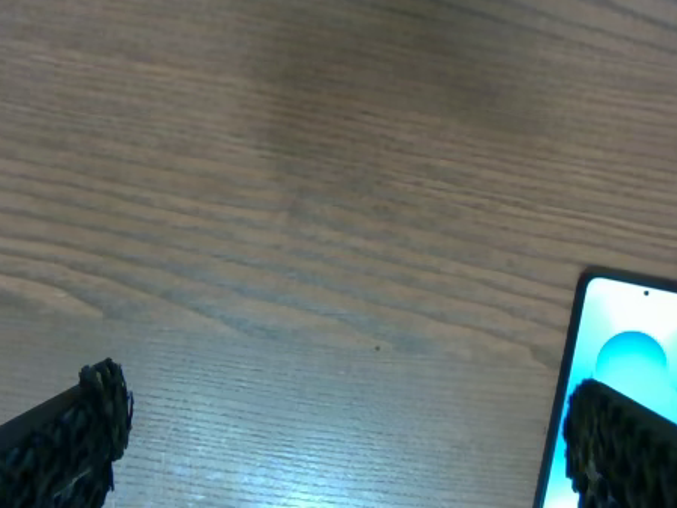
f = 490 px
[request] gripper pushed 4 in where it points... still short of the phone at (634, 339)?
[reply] Yes
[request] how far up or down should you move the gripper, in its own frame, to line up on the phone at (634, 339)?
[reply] Move the gripper 103 mm down.
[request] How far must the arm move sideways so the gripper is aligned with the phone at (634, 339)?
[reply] Looks like 165 mm right.
